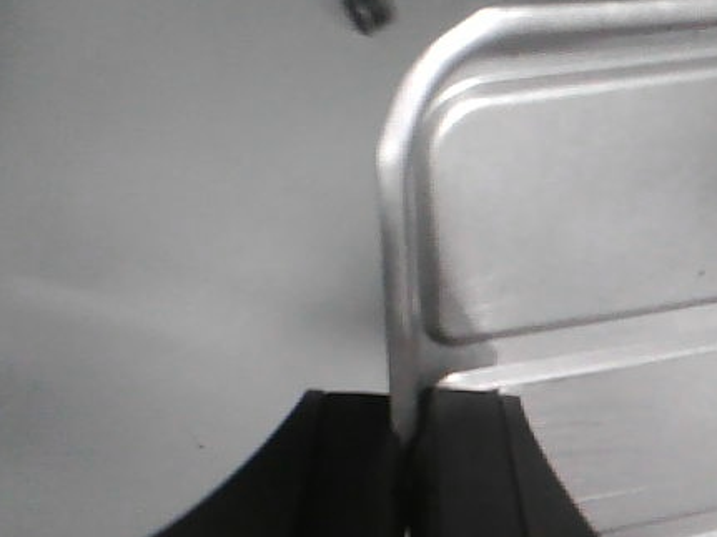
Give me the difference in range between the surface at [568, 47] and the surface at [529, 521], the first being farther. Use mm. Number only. 49
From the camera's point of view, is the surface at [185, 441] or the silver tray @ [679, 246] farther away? surface at [185, 441]
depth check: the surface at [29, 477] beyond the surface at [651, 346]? yep
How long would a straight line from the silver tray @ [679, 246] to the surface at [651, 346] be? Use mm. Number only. 21
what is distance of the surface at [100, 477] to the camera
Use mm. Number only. 1045
